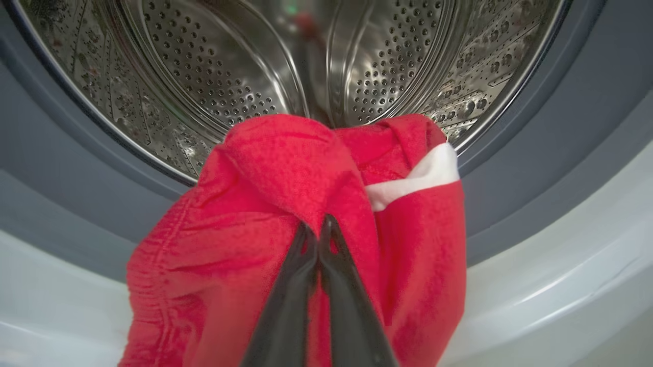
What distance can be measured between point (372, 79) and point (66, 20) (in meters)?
0.37

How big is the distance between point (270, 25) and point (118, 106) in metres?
0.22

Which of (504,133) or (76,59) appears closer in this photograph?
(504,133)

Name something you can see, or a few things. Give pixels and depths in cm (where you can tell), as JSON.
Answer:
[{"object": "washing machine", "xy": [561, 286], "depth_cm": 15.2}, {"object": "red clothes", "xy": [286, 204]}, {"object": "steel drum", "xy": [229, 76], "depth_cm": 37.7}]

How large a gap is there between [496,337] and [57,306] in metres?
0.26

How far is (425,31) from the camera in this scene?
344 mm

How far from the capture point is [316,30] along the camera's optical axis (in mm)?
349

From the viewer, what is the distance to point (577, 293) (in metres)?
0.15

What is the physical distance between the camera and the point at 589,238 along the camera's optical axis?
137mm

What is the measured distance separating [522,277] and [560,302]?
0.109ft

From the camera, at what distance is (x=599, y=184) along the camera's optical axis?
0.375ft

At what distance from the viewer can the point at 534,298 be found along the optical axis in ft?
0.52

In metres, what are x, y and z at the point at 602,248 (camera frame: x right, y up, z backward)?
(0.163, -0.031, -0.140)

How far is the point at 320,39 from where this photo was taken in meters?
0.35

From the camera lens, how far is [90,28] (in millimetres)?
257

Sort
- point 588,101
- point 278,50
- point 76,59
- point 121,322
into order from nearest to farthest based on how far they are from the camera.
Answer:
point 588,101, point 121,322, point 76,59, point 278,50

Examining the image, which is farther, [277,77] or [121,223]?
[277,77]

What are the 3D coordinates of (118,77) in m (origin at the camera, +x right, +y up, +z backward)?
(-0.254, 0.145, -0.291)
